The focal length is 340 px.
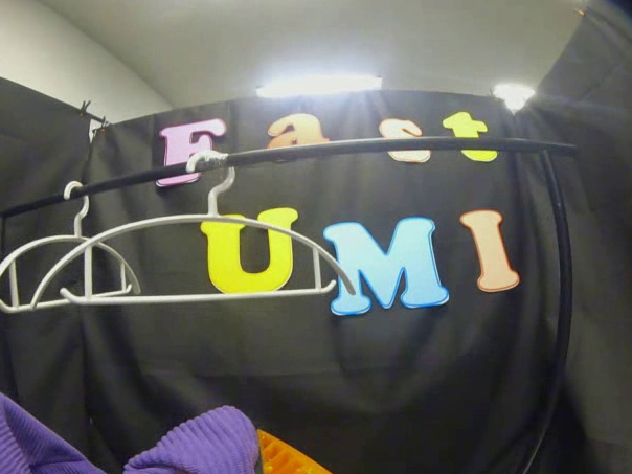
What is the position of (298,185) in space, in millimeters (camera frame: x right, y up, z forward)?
(-54, 198, 1134)

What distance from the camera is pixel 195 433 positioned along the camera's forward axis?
0.096 meters

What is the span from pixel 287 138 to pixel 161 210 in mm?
552

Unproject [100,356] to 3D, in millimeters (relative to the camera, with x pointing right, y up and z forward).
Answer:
(-717, -452, 896)

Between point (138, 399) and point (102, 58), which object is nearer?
point (138, 399)

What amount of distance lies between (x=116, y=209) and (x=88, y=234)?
0.153 meters

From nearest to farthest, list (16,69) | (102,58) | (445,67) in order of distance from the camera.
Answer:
1. (16,69)
2. (102,58)
3. (445,67)

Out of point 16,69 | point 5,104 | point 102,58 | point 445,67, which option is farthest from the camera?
point 445,67

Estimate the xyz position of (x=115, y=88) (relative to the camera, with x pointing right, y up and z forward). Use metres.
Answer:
(-1.253, 1.207, 1.770)

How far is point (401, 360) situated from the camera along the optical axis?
883mm

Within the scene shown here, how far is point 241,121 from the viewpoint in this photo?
4.060 ft

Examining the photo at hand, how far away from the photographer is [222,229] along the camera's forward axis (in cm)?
110.3

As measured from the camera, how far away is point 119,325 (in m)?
0.940

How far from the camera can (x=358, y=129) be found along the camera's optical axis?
1203 millimetres

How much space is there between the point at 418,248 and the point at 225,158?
77.2 cm

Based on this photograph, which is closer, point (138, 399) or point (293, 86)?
point (138, 399)

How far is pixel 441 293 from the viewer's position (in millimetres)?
950

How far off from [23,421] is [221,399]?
0.874m

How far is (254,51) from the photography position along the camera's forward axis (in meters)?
2.224

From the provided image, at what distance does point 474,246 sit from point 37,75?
2013 millimetres

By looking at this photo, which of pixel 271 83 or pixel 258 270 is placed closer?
pixel 258 270

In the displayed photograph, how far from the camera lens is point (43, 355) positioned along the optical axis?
0.734 metres

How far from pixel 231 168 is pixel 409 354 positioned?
781mm
